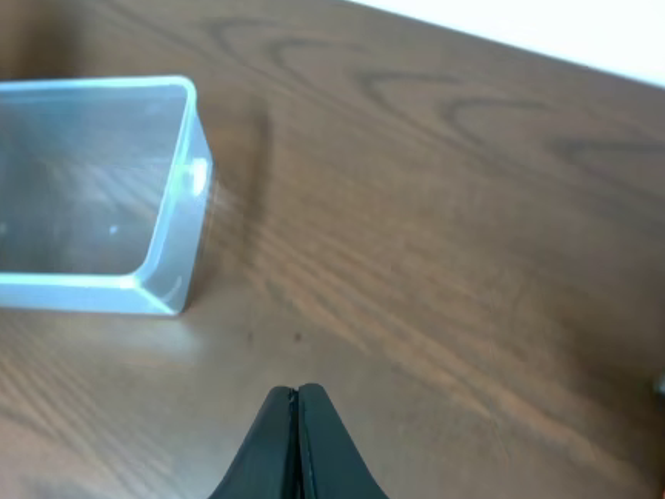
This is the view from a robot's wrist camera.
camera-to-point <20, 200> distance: 47.3 cm
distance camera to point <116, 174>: 47.9 cm
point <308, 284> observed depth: 41.2 cm
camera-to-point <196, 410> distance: 37.2 cm
